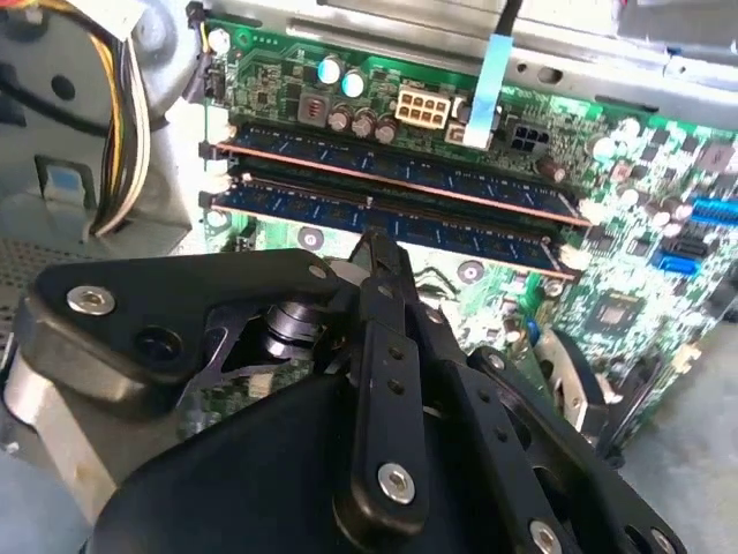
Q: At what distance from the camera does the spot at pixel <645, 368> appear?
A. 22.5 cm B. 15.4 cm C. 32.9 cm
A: A.
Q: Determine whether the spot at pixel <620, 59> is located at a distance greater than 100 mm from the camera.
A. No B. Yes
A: B.
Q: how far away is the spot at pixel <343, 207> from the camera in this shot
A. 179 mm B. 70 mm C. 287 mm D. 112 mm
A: A.
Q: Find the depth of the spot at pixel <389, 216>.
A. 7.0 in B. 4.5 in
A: A.
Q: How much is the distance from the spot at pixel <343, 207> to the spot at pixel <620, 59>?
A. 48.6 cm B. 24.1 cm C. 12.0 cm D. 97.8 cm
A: C.
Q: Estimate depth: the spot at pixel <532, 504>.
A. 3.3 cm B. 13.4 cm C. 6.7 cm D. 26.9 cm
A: C.
